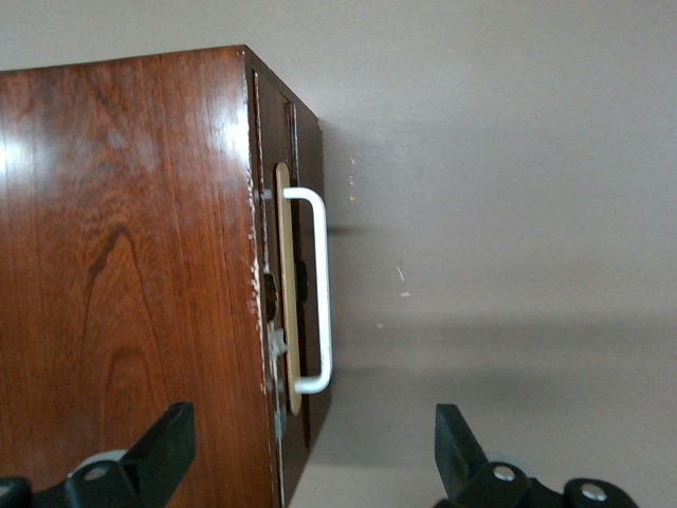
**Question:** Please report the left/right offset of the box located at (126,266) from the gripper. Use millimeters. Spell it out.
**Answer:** One hundred forty-three millimetres left.

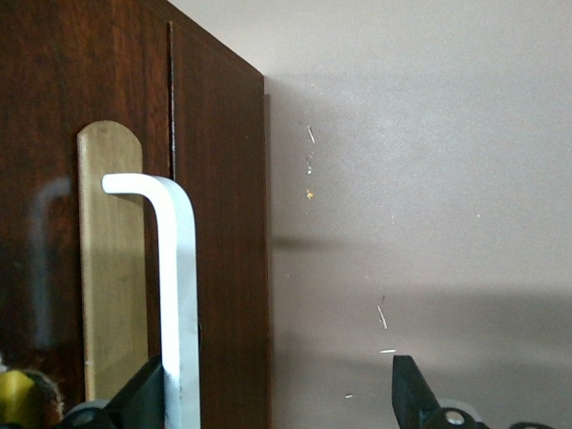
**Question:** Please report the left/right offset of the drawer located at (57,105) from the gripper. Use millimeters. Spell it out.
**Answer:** Seventy-seven millimetres left.

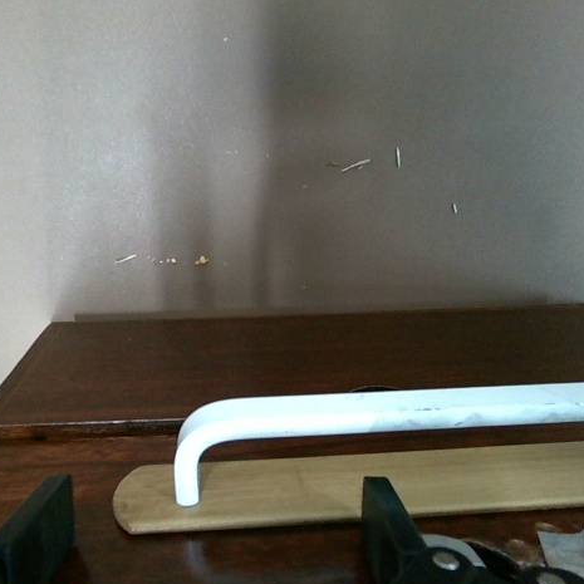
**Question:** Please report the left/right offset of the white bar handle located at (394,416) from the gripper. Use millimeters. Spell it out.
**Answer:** Fifty-five millimetres right.

